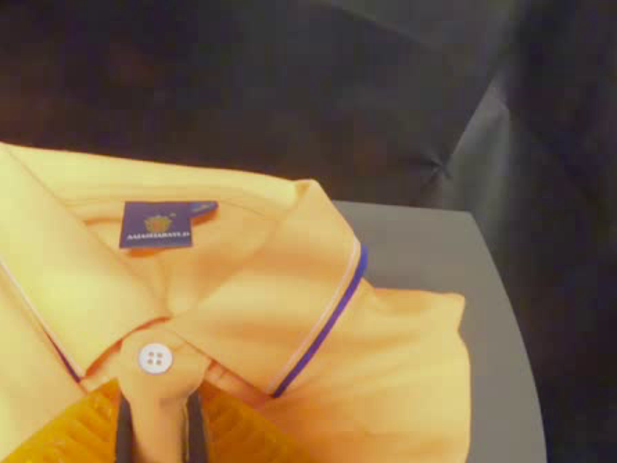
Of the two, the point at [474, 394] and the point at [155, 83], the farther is the point at [155, 83].
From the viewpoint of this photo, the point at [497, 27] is 443 mm away.
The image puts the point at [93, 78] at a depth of 465 mm.
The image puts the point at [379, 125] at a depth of 569 mm.
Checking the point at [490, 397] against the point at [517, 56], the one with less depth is the point at [490, 397].
